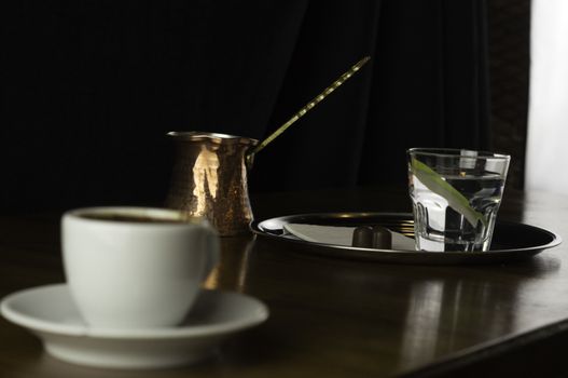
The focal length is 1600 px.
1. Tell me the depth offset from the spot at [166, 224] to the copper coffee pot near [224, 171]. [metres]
0.43 m.
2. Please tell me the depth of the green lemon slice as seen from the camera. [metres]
1.31 m.
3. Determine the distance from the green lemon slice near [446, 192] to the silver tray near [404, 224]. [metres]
0.18 m.
